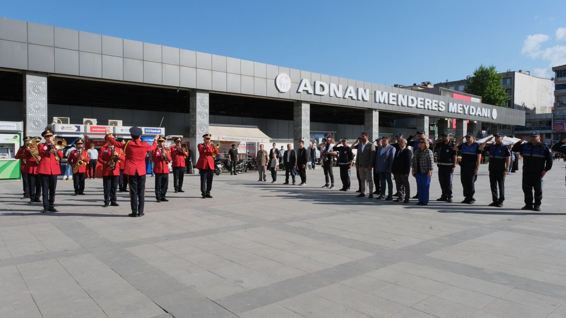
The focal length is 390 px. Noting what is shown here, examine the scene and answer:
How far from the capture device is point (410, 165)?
1003 centimetres

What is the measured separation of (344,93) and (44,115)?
18993mm

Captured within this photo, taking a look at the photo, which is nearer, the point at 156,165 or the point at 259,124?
the point at 156,165

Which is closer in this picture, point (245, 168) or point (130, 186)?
point (130, 186)

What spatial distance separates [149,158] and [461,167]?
11986mm

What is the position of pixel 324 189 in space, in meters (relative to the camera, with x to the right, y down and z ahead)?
(1.43, 1.06, 13.38)

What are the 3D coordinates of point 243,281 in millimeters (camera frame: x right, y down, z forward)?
(-425, 1329, 4209)

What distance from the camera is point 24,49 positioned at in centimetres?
1629

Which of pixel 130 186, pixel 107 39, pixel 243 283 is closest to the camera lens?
pixel 243 283

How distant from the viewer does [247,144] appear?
1030 inches

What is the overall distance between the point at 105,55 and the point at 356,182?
42.9 ft

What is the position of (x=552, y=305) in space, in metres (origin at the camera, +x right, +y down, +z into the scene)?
(2.48, 1.34, 3.57)

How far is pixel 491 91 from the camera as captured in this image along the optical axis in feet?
221

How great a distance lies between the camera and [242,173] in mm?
22082

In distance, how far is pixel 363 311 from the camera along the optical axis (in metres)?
3.46

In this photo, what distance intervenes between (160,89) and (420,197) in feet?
60.0

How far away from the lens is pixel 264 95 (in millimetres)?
24153

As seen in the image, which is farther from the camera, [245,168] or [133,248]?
[245,168]

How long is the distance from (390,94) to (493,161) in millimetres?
22911

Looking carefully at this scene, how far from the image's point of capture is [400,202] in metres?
10.5

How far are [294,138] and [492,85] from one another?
5530cm

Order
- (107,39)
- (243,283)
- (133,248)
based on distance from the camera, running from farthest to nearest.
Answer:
(107,39)
(133,248)
(243,283)

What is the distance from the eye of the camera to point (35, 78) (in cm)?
1676
